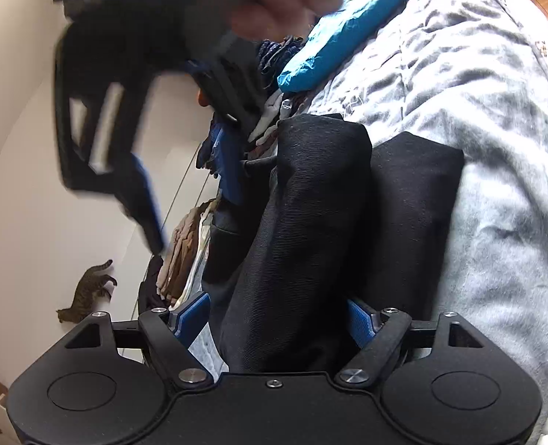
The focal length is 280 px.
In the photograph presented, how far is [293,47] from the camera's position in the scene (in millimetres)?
678

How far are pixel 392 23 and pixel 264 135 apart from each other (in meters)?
0.570

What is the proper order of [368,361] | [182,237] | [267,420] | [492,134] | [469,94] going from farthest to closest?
[182,237]
[469,94]
[492,134]
[368,361]
[267,420]

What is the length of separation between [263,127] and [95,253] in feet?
5.103

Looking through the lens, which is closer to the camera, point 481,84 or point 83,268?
point 481,84

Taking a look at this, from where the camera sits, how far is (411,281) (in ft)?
0.430

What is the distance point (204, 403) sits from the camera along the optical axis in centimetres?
5.1

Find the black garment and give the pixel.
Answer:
(322, 223)

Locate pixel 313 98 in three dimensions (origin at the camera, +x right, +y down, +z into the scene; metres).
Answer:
(0.084, -0.263, 0.542)

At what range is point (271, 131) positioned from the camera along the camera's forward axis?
77.6cm

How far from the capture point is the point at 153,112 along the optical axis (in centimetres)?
190.5

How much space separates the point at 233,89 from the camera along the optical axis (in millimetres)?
167

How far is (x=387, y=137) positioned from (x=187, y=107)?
2.084m

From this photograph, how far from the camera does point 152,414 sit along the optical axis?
0.043m

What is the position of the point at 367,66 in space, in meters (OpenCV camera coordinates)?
(0.135, -0.228, 0.338)

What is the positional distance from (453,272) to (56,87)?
214 mm

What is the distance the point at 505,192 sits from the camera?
10.8 cm

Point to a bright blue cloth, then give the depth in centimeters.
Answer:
(333, 43), 42.9 centimeters

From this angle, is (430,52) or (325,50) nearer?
(430,52)
